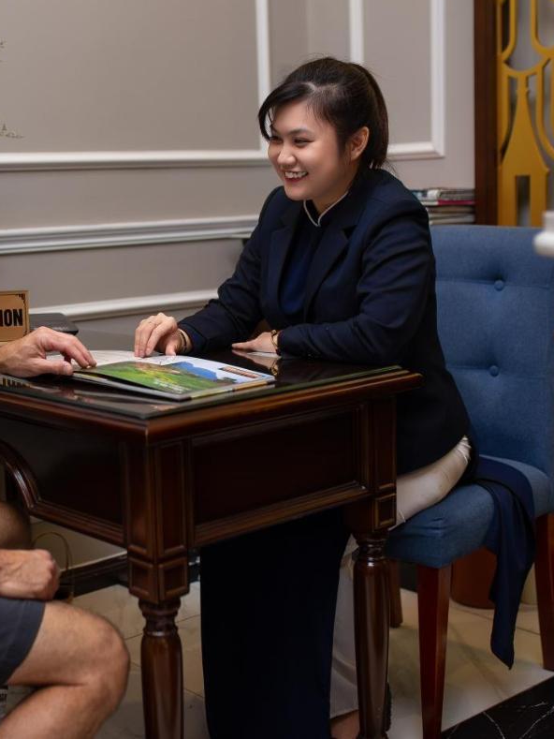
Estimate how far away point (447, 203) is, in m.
3.254
